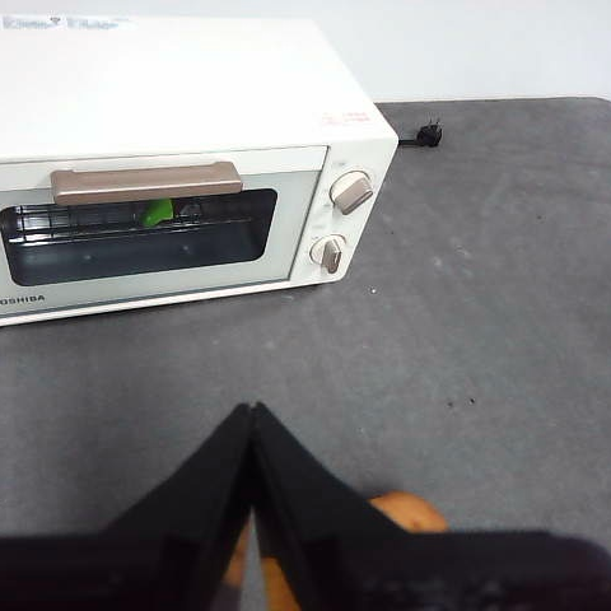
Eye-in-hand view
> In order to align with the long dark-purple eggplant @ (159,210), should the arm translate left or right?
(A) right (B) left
B
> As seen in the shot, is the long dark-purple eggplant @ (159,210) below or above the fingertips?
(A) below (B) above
B
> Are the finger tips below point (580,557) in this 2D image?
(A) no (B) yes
A
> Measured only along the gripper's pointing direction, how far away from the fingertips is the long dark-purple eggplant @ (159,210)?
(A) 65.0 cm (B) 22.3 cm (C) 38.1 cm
C
